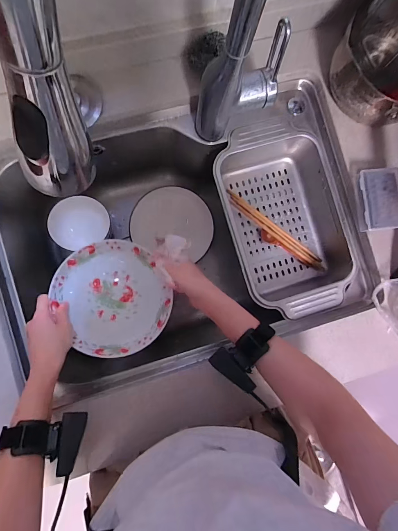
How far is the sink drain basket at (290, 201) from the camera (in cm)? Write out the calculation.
Edges: (258, 123), (316, 313)
Actual size ≈ 37.2 cm
Size in the image = √((316 − 258)² + (313 − 123)²) = 199 px
Focal length ≈ 300 px
Distance from the camera = focal length × actual size / size in the image = 300 × 37.2 / 199 = 56.1 cm
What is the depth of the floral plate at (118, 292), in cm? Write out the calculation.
Edges: (48, 296), (173, 296)
Actual size ≈ 21.0 cm
Size in the image = 173 − 48 = 125 px
Distance from the camera = focal length × actual size / size in the image = 300 × 21.0 / 125 = 50.4 cm
